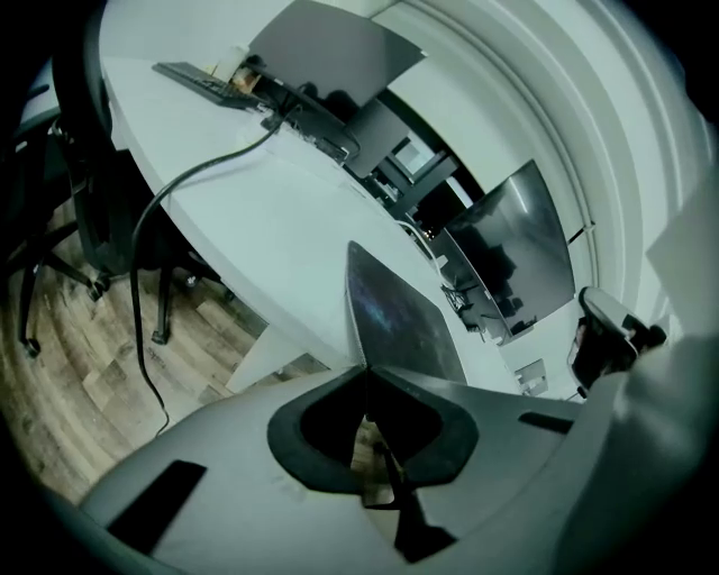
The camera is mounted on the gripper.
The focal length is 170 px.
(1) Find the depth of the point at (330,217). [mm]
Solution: Close to 228 millimeters.
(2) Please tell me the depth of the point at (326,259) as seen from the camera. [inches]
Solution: 6.5 inches or so.
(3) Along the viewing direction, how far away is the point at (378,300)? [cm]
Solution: Close to 18.3 centimeters.
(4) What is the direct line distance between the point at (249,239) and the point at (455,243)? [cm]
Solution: Just about 52.4 centimeters.
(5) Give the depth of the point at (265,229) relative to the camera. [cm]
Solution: It's roughly 12.6 centimeters from the lens.
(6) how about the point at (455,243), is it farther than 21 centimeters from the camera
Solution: Yes
